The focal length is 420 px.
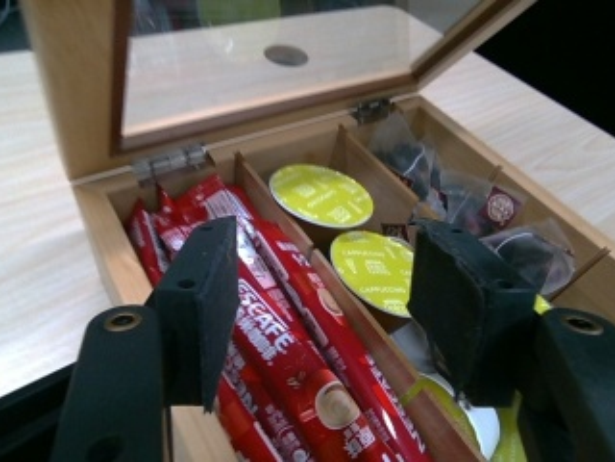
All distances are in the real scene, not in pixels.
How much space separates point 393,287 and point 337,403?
60mm

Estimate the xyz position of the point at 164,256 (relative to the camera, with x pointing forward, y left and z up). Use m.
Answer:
(0.180, 0.063, -0.011)

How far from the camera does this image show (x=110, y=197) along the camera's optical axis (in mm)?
187

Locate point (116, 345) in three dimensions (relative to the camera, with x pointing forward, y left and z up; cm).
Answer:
(6.2, 2.9, -1.7)

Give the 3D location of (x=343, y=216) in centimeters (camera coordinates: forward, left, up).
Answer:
(19.7, -1.6, 0.7)

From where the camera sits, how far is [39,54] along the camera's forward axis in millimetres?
128

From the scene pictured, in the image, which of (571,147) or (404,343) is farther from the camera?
(571,147)

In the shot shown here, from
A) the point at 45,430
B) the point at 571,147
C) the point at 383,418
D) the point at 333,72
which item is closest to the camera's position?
the point at 45,430

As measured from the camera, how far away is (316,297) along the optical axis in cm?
16.7

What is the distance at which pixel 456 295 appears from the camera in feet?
0.27

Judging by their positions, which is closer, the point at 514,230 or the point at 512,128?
the point at 514,230

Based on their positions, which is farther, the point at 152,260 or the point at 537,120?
the point at 537,120

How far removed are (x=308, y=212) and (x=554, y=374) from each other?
13.8cm

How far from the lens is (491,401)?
0.258ft

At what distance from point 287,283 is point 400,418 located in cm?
6.5

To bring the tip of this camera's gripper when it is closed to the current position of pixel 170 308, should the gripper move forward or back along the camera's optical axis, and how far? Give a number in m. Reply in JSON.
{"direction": "back", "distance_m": 0.042}

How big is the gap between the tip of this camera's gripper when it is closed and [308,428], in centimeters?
6.1

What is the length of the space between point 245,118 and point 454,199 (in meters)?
0.13

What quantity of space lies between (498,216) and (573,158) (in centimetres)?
23.5

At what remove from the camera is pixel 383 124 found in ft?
0.86

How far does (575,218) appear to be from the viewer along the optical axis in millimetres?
231

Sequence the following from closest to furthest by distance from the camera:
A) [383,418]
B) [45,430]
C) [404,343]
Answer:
[45,430]
[383,418]
[404,343]

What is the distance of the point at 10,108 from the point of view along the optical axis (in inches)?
12.72

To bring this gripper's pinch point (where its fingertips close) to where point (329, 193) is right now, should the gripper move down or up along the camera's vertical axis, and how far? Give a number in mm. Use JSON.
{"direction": "up", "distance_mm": 26}

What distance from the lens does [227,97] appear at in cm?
19.9

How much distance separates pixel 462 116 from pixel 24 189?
39.5 centimetres

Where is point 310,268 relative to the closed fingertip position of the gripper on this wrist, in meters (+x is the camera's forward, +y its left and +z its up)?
(0.065, 0.004, -0.009)
